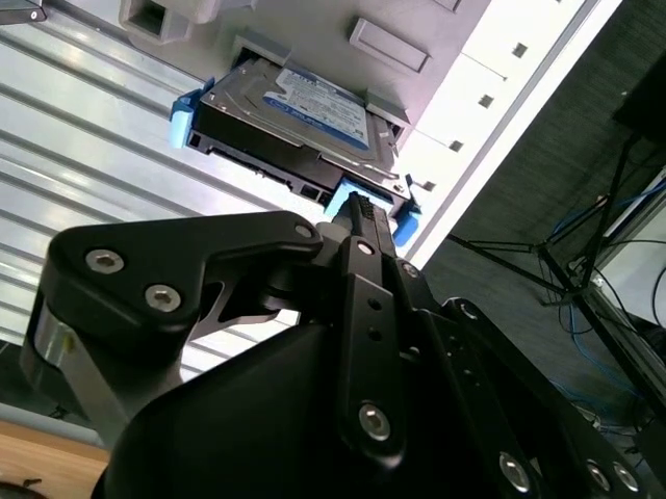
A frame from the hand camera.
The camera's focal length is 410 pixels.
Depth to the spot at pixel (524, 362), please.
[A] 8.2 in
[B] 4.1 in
[B] 4.1 in
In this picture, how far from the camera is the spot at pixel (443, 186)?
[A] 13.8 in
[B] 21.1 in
[A] 13.8 in
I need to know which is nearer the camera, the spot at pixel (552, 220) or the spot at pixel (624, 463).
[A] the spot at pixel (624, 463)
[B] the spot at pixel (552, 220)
[A] the spot at pixel (624, 463)
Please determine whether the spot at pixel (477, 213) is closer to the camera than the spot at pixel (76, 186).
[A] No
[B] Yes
[A] No
